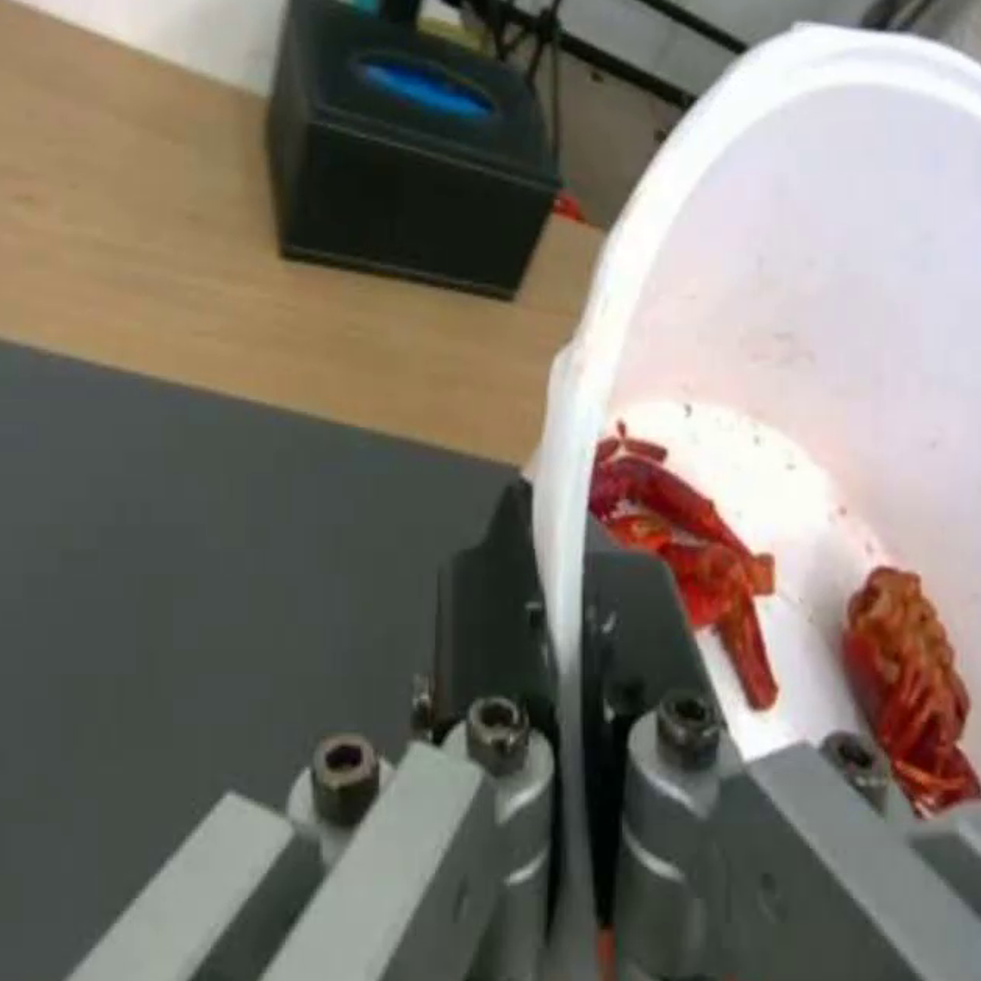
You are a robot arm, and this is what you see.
Q1. What distance separates the black box at pixel 412,167 from the camera (millimeters)? Just the number.
A1. 536

Q2. From the image, estimate how long the black box at pixel 412,167 really is. Use millimeters. Just the number.
A2. 220

